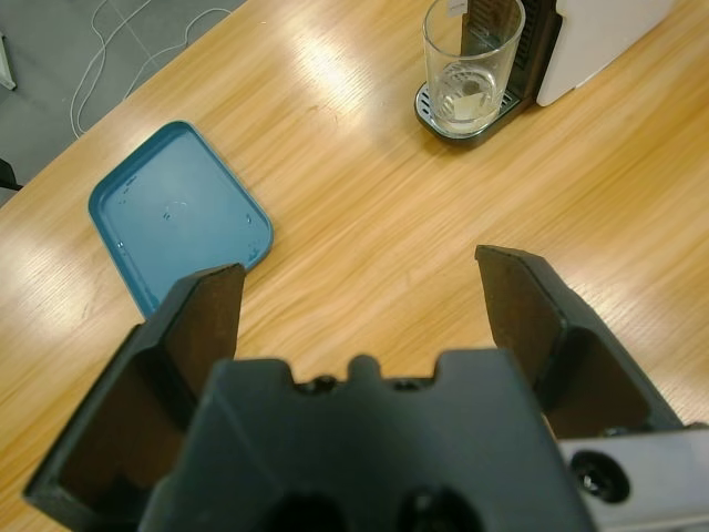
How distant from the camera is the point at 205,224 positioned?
375 millimetres

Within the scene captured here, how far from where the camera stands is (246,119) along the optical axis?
0.402 metres

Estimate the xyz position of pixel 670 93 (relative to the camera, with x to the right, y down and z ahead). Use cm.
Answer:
(29.4, -18.5, 30.1)

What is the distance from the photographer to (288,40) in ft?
1.378

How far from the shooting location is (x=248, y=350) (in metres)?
0.329

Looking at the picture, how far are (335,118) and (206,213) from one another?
0.184m

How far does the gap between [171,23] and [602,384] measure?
2.356 metres

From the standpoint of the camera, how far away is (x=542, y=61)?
26.8 cm

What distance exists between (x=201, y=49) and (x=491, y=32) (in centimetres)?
39.4

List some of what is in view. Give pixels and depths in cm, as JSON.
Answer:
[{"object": "teal tray", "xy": [176, 217], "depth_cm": 38.6}, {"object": "dark drip tray", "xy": [425, 108], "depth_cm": 32.3}]

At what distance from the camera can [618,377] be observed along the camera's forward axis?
6.5cm

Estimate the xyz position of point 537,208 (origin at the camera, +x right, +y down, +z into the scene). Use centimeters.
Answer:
(16.1, -7.2, 30.2)

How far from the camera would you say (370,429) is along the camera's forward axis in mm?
47

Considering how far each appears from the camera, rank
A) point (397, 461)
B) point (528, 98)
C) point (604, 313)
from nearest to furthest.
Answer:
point (397, 461)
point (604, 313)
point (528, 98)

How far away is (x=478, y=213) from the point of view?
313mm

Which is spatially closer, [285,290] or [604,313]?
[604,313]

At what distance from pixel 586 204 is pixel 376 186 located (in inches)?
7.69

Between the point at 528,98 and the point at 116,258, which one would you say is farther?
the point at 116,258
